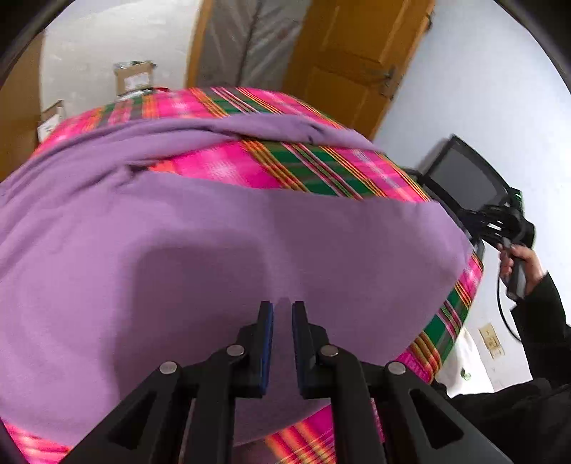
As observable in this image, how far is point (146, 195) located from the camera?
0.166 meters

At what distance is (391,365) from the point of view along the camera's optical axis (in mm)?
66

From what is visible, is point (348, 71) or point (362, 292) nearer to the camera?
point (362, 292)

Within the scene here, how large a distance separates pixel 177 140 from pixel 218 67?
5.018 feet

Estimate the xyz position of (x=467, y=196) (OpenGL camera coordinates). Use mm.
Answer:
(903, 266, -771)

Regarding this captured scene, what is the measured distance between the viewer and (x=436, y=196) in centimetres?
92.2

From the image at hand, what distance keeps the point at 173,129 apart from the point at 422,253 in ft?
1.174

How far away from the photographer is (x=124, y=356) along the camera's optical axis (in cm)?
9.2

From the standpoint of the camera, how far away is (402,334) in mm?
151

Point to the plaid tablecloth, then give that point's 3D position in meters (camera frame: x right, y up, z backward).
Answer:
[321, 167], at (0.054, 0.119, -0.298)

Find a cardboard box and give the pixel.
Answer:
[134, 76]

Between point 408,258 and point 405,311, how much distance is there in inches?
2.63

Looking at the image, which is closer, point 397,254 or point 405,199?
point 397,254

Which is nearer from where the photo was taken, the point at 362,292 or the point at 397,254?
the point at 362,292

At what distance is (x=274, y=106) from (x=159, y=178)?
1.364ft

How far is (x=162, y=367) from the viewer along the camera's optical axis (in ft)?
0.210

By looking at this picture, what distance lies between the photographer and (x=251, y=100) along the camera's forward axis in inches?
18.22

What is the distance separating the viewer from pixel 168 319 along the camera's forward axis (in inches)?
4.51

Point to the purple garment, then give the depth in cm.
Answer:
(221,257), 15.2 cm

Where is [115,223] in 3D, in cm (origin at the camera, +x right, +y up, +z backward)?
(-13.8, 2.2, -14.0)
